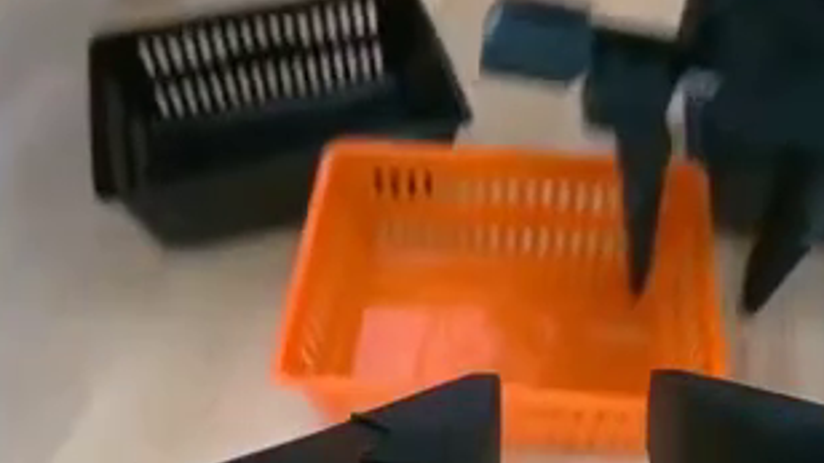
direction to move the orange basket at (464, 258) to reach the black basket at (226, 89), left or right: left
Along the image's vertical axis, the black basket at (226, 89) is displaced from the orange basket at (464, 258) in this direction: up.
